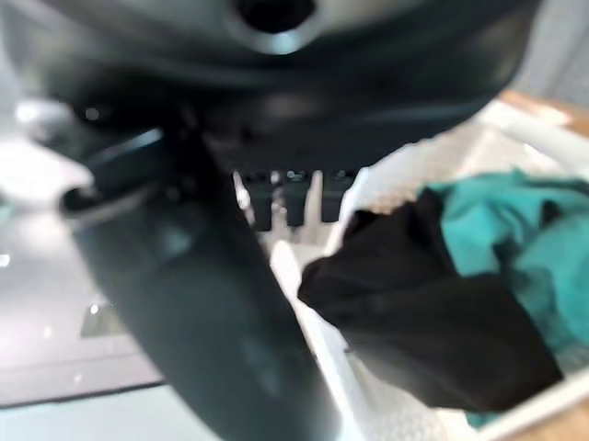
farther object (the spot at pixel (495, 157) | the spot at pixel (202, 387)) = The spot at pixel (495, 157)
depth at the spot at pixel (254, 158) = 0.08 m
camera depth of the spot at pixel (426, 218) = 0.27 m
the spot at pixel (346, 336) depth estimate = 0.27 m
